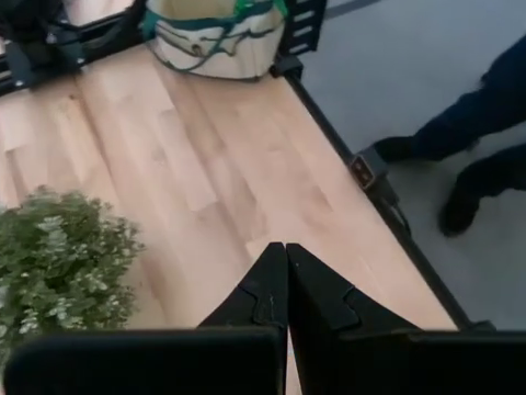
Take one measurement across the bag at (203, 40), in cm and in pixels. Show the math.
Physical span ≈ 19.4 cm
Opposite edges: (155, 40), (279, 40)
Span in the image = 279 − 155 = 124 px
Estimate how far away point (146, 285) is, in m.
0.48
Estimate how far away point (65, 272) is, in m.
0.32
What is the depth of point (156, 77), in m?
0.63
